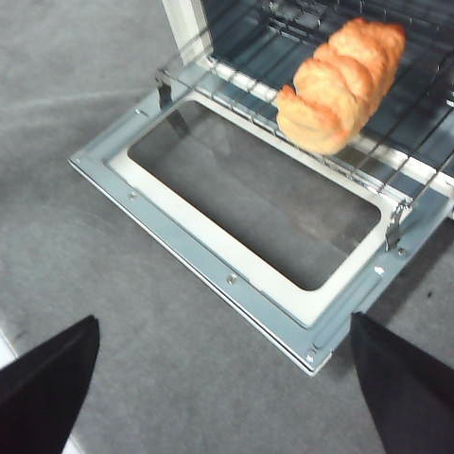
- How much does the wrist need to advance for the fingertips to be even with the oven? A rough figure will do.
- 24 cm
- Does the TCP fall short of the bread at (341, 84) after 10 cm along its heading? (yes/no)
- Yes
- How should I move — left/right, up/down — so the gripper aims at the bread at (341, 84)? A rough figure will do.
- 8 cm right, 6 cm up
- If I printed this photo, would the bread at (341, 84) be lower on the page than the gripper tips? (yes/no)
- No
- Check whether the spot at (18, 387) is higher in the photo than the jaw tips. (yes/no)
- No
